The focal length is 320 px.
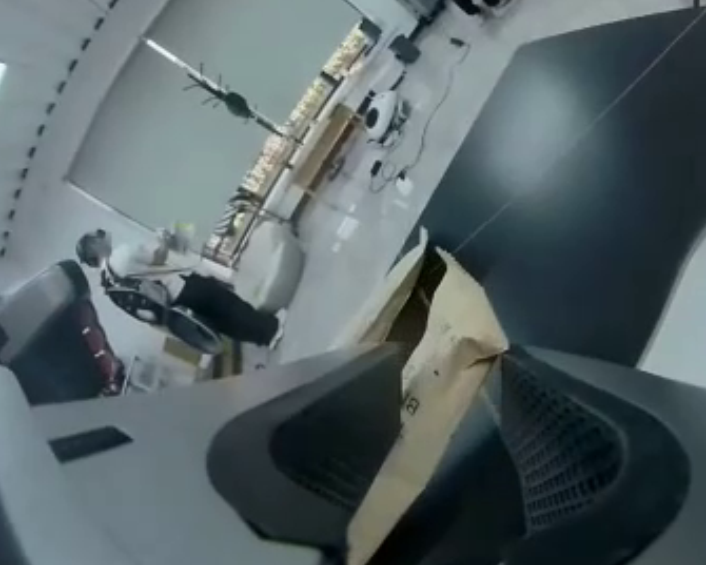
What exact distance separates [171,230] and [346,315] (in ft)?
8.796

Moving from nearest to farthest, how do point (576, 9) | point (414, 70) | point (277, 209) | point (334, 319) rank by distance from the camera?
point (576, 9), point (334, 319), point (414, 70), point (277, 209)

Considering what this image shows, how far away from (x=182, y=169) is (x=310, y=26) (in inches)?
82.00

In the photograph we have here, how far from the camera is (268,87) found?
3.102 metres

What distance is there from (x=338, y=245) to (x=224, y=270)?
1688 mm

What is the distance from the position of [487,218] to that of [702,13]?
0.615 feet

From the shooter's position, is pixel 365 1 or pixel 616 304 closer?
pixel 616 304

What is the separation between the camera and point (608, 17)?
800 mm

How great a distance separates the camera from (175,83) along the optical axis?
9.463ft

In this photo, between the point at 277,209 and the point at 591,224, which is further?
the point at 277,209

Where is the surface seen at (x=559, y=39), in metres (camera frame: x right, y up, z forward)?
(0.154, 0.186, 0.162)

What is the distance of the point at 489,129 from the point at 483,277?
0.120 m

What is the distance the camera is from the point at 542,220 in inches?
5.70

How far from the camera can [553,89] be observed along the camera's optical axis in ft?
0.515

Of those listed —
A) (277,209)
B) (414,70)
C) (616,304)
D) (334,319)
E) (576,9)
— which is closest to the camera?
(616,304)

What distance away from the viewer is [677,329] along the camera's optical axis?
0.268ft

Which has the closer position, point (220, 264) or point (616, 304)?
point (616, 304)

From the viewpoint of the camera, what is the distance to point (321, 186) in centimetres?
341.9

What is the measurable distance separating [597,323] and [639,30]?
18.6 centimetres

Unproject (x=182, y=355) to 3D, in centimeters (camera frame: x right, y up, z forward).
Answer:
(-154.2, -69.6, 299.2)

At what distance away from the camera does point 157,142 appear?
313.4 cm

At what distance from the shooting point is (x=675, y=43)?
80mm

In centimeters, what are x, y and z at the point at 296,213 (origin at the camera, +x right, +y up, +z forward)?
(-65.1, 73.9, 362.6)
